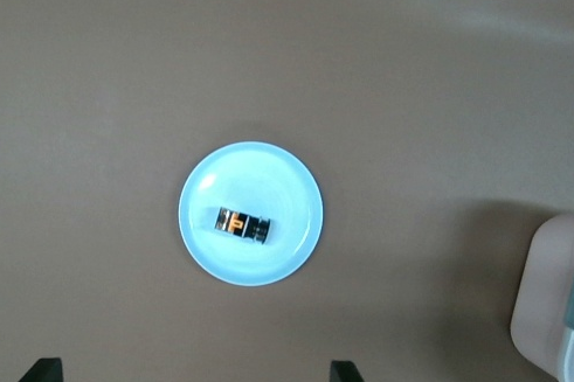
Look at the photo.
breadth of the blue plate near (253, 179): 18.6 cm
